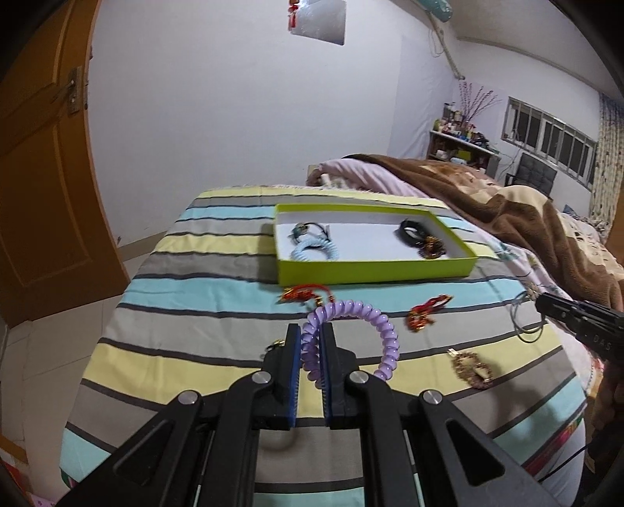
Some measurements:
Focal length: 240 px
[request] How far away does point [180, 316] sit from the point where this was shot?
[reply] I'd estimate 21.1 centimeters.
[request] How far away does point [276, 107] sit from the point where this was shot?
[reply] I'd estimate 112.0 centimeters.
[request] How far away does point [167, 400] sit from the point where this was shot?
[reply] I'd estimate 14.2 centimeters.
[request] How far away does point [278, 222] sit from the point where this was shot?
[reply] I'd estimate 36.8 centimeters.
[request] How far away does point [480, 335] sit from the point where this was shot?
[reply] I'd estimate 21.3 centimeters.
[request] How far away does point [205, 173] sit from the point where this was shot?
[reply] I'd estimate 112.8 centimeters.
